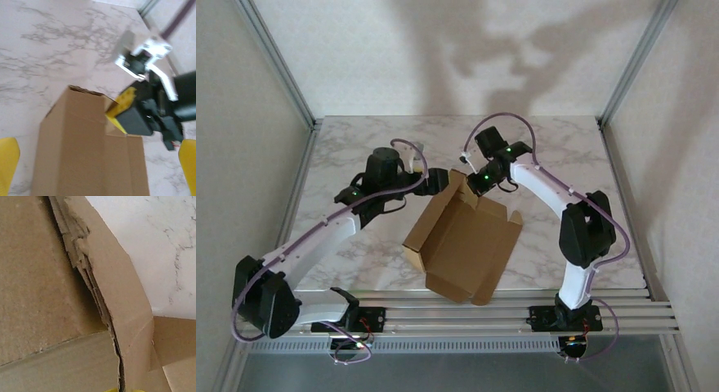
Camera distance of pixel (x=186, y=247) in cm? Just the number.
20.2
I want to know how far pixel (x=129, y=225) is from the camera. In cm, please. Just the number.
21.5
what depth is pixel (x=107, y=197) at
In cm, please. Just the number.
22.1
